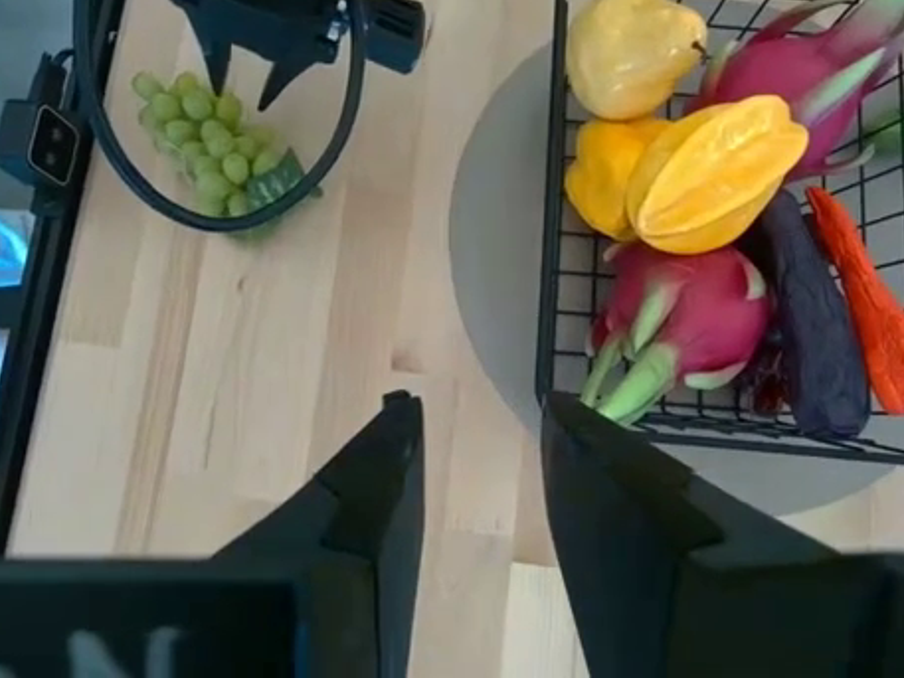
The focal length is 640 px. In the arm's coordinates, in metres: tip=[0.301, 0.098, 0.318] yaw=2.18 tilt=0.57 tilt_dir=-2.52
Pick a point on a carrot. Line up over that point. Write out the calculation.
Carrot: at (871, 303)
Spot straight below the gripper: (417, 450)
Gap right in the image ≈ 0.249 m
Gap up in the image ≈ 0.079 m
Image right, in the arm's axes = (cos(yaw), sin(yaw)) = (cos(2.18), sin(2.18)) = (-0.572, 0.820)
Image up, in the arm's axes = (-sin(yaw), cos(yaw)) = (-0.820, -0.572)
Move = gap right × image right + gap up × image up = 0.249 × (-0.572, 0.820) + 0.079 × (-0.820, -0.572) = (-0.207, 0.159) m
New position = tip + move = (0.301, 0.098) + (-0.207, 0.159) = (0.094, 0.257) m
Length of the move = √((-0.207)² + 0.159²) = 0.261 m
Lined up to begin with (within 0.02 m)? 0.261 ≥ 0.02, so no
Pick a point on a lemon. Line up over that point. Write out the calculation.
Lemon: at (637, 52)
Spot straight below the gripper: (417, 450)
Gap right in the image ≈ 0.127 m
Gap up in the image ≈ 0.227 m
Image right, in the arm's axes = (cos(yaw), sin(yaw)) = (cos(2.18), sin(2.18)) = (-0.572, 0.820)
Image up, in the arm's axes = (-sin(yaw), cos(yaw)) = (-0.820, -0.572)
Move = gap right × image right + gap up × image up = 0.127 × (-0.572, 0.820) + 0.227 × (-0.820, -0.572) = (-0.259, -0.026) m
New position = tip + move = (0.301, 0.098) + (-0.259, -0.026) = (0.042, 0.072) m
Length of the move = √((-0.259)² + (-0.026)²) = 0.260 m
Lined up to begin with (within 0.02 m)? 0.260 ≥ 0.02, so no
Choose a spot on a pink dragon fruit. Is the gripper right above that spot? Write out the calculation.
Pink dragon fruit: at (687, 311)
Spot straight below the gripper: (417, 450)
Gap right in the image ≈ 0.146 m
Gap up in the image ≈ 0.074 m
Image right, in the arm's axes = (cos(yaw), sin(yaw)) = (cos(2.18), sin(2.18)) = (-0.572, 0.820)
Image up, in the arm's axes = (-sin(yaw), cos(yaw)) = (-0.820, -0.572)
Move = gap right × image right + gap up × image up = 0.146 × (-0.572, 0.820) + 0.074 × (-0.820, -0.572) = (-0.144, 0.077) m
New position = tip + move = (0.301, 0.098) + (-0.144, 0.077) = (0.157, 0.175) m
Length of the move = √((-0.144)² + 0.077²) = 0.163 m
Lined up (within 0.02 m)? 0.163 ≥ 0.02, so no
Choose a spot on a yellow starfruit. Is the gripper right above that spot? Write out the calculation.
Yellow starfruit: at (721, 170)
Spot straight below the gripper: (417, 450)
Gap right in the image ≈ 0.160 m
Gap up in the image ≈ 0.146 m
Image right, in the arm's axes = (cos(yaw), sin(yaw)) = (cos(2.18), sin(2.18)) = (-0.572, 0.820)
Image up, in the arm's axes = (-sin(yaw), cos(yaw)) = (-0.820, -0.572)
Move = gap right × image right + gap up × image up = 0.160 × (-0.572, 0.820) + 0.146 × (-0.820, -0.572) = (-0.211, 0.048) m
New position = tip + move = (0.301, 0.098) + (-0.211, 0.048) = (0.090, 0.146) m
Length of the move = √((-0.211)² + 0.048²) = 0.216 m
Lined up (within 0.02 m)? 0.216 ≥ 0.02, so no
